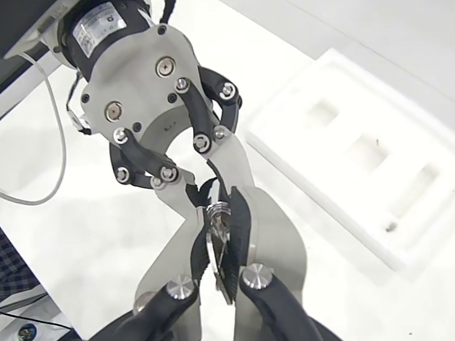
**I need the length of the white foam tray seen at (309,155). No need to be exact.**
31cm

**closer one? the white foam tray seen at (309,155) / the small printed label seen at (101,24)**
the small printed label

